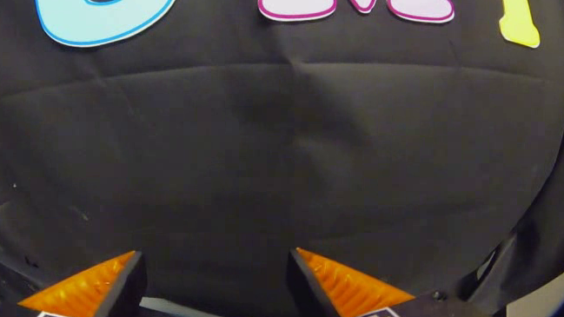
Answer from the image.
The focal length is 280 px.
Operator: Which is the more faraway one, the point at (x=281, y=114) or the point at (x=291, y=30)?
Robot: the point at (x=281, y=114)
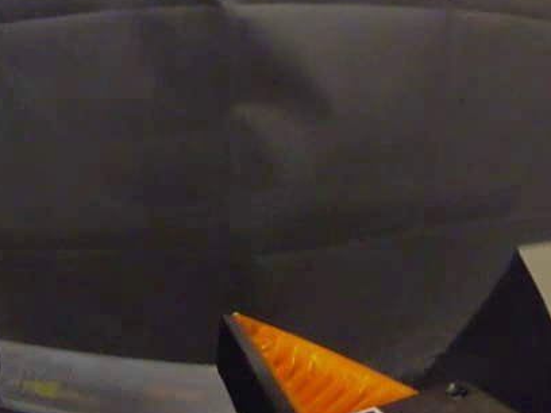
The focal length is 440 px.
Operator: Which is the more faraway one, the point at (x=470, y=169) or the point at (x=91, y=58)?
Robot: the point at (x=470, y=169)
